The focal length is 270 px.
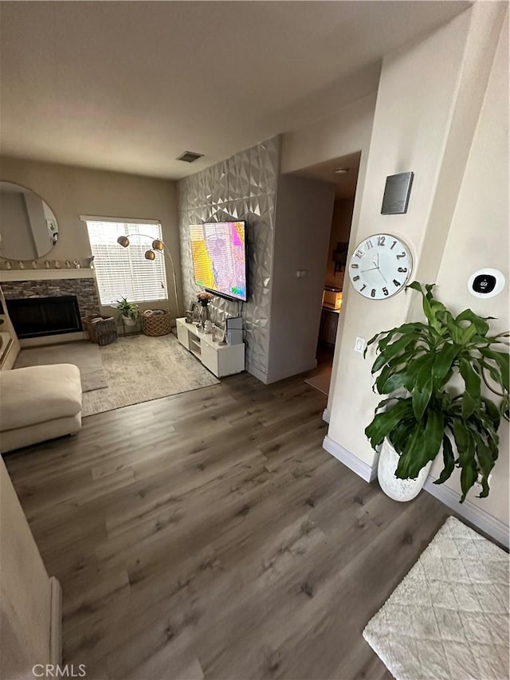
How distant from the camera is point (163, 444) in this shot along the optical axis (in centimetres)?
232

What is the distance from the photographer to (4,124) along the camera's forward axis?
2.44m

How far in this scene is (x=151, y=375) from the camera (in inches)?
135

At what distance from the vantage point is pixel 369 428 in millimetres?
1633

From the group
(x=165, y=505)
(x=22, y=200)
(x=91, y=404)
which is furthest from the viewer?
(x=22, y=200)

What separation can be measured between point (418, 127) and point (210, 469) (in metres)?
2.50

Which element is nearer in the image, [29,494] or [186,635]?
[186,635]

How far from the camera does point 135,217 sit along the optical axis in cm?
458

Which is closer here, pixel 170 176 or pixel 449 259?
pixel 449 259

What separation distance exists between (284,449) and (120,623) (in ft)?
4.64

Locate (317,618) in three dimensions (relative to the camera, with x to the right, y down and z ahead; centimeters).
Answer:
(30, 132, 128)

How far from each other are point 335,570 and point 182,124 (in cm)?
343

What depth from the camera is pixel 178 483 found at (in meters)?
1.95

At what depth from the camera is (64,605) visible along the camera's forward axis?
1.30 metres

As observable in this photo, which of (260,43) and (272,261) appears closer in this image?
(260,43)

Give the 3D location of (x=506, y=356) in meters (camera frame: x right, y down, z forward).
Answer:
(1.20, 0.08, 1.28)

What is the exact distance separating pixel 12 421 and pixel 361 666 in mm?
2595

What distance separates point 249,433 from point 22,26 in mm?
2830

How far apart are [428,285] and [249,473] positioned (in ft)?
5.71

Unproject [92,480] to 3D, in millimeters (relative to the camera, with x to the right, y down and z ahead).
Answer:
(-1187, 1022, 1962)

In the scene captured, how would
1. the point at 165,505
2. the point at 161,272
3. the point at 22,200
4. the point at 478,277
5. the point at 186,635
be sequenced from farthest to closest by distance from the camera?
1. the point at 161,272
2. the point at 22,200
3. the point at 165,505
4. the point at 478,277
5. the point at 186,635

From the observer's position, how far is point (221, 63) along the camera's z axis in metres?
1.52

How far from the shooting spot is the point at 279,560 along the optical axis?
59.0 inches
